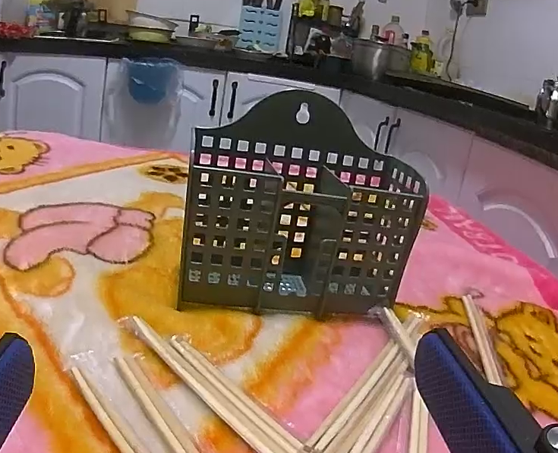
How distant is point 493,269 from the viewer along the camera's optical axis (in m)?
0.501

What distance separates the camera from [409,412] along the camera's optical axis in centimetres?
26.6

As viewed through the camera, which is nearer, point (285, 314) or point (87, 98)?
point (285, 314)

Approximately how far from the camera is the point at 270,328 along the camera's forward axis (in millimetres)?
331

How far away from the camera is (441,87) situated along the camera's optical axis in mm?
1166

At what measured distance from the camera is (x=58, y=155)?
0.648 m

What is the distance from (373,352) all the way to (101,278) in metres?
0.215

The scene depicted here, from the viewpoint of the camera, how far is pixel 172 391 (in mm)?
250

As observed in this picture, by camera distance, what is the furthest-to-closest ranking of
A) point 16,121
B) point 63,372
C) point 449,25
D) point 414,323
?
point 449,25
point 16,121
point 414,323
point 63,372

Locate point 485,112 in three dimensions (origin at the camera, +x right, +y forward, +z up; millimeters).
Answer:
(388, 791, 205)

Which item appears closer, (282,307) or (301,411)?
(301,411)

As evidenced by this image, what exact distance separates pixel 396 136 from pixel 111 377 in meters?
1.082

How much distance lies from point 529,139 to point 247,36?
1.559m

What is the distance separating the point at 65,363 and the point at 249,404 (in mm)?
110

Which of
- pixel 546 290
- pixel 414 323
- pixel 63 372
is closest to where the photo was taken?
pixel 63 372

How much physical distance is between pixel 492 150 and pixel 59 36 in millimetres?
1403

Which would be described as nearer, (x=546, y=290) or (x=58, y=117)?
(x=546, y=290)

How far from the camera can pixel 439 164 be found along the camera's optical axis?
98.4cm

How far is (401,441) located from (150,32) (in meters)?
1.804

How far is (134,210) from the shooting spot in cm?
49.8

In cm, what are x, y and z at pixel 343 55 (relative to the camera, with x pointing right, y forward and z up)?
(28.3, 186.1, 71.3)

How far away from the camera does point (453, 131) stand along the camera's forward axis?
3.045 feet

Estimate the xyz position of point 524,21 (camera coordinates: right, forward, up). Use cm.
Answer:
(90.2, 139.0, 70.9)
